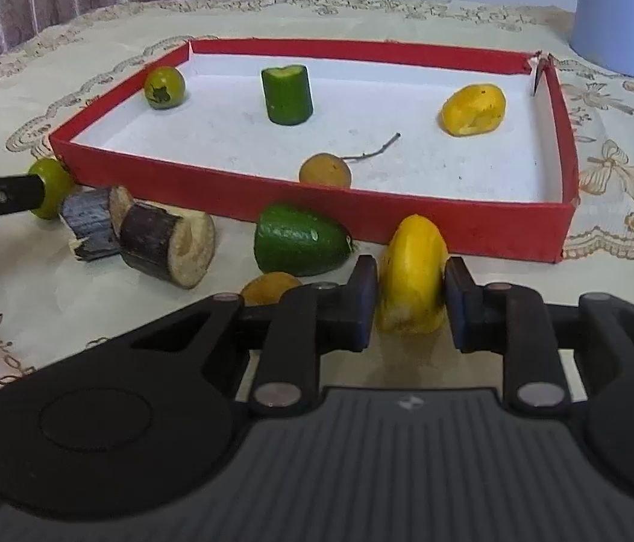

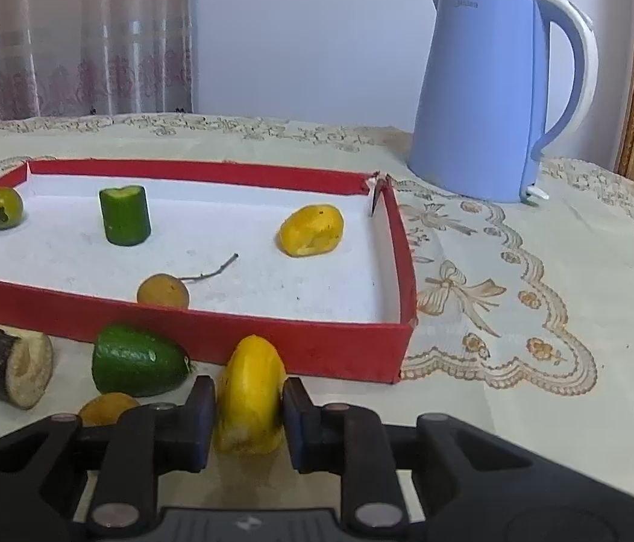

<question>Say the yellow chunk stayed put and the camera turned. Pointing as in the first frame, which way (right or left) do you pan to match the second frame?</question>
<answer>Right.</answer>
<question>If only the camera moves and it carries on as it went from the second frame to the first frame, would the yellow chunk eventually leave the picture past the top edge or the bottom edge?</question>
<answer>The top edge.</answer>
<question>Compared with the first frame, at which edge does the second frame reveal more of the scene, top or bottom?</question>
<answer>Top.</answer>
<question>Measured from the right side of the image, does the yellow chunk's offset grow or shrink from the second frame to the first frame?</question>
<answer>Shrink.</answer>
